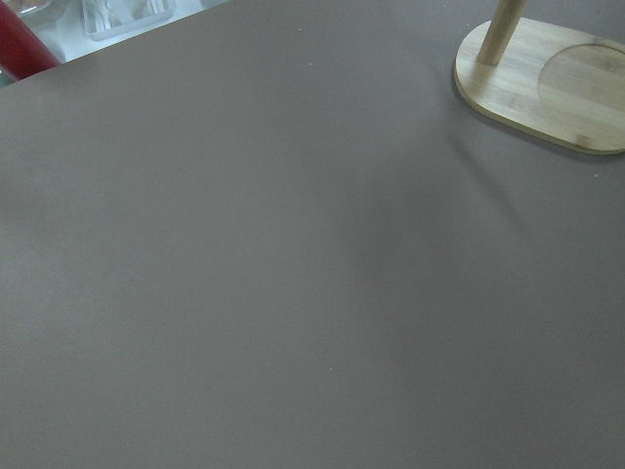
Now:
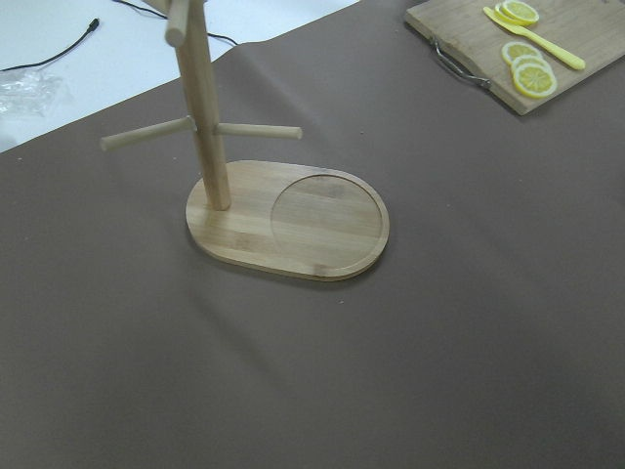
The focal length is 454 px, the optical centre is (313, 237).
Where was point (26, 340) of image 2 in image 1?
[313, 151]
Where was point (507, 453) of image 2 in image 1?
out of view
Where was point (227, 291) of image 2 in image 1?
[485, 143]
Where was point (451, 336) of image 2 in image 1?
out of view
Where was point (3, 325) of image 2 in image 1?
[294, 135]
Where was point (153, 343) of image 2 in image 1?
[417, 175]
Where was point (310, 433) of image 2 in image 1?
[547, 279]
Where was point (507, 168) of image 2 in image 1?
out of view
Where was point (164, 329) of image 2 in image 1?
[426, 165]
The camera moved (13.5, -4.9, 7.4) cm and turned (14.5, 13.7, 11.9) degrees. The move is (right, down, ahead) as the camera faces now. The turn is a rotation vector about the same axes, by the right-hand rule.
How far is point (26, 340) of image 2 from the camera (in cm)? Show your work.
In image 1: (313, 151)
Lens distortion: small
With the camera's turn undone = (313, 151) rotated by (-14.5, -13.7, -11.9) degrees = (197, 279)
Disparity in x = 197 - 26 = 171 px
Pixels from centre = 197 - 313 = -116 px
Depth = (focal length * move right - pixels from centre * move ahead) / disparity = (454 * 13.5 - (-116) * 7.4) / 171 = (6129 - (-858.4)) / 171 = 6987.4 / 171 = 40.9 cm
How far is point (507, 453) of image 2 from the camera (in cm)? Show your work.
In image 1: out of view, so can't triangulate
Depth ~ 38.6 cm
